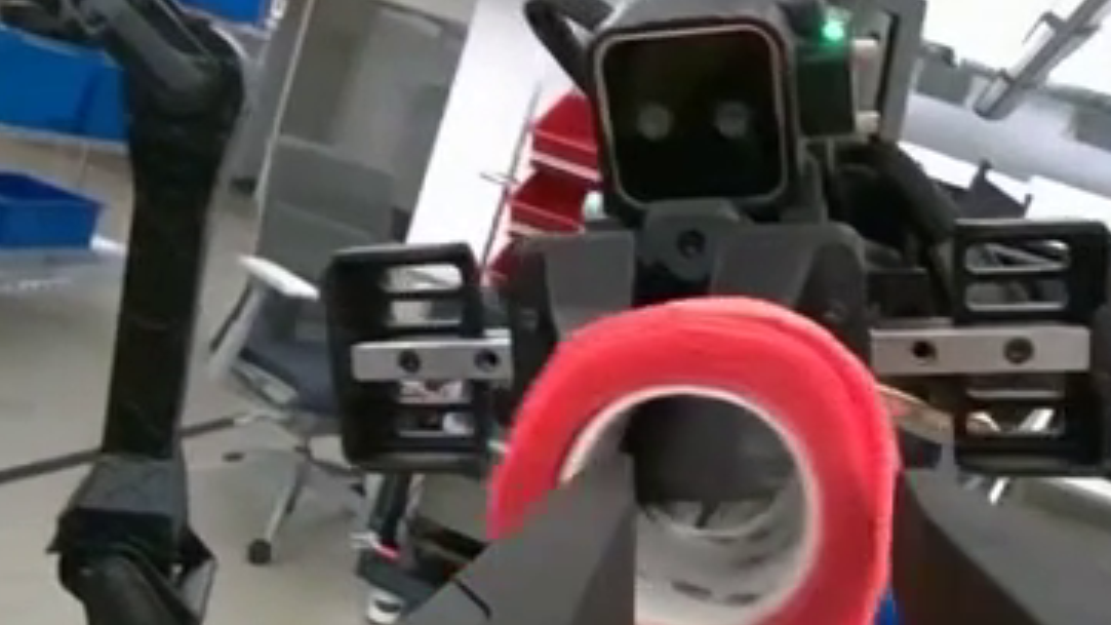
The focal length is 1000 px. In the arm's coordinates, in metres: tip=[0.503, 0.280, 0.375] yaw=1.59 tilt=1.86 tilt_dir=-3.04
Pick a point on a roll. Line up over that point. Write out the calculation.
Roll: pixel (718, 500)
Going straight down, the gripper lands at: (742, 606)
Error right in the picture ~ -0.004 m
Error up in the picture ~ 0.013 m
Picture right, in the arm's axes = (cos(yaw), sin(yaw)) = (cos(1.59), sin(1.59)) = (-0.019, 1.000)
Picture up, in the arm's axes = (-sin(yaw), cos(yaw)) = (-1.000, -0.019)
Move = error right * picture right + error up * picture up = -0.004 * (-0.019, 1.000) + 0.013 * (-1.000, -0.019) = (-0.013, -0.004) m
Target = tip + move = (0.503, 0.280) + (-0.013, -0.004) = (0.490, 0.276) m
Length of the move = sqrt((-0.013)**2 + (-0.004)**2) = 0.014 m
Lined up to begin with (within 0.02 m)? 0.014 < 0.02, so yes
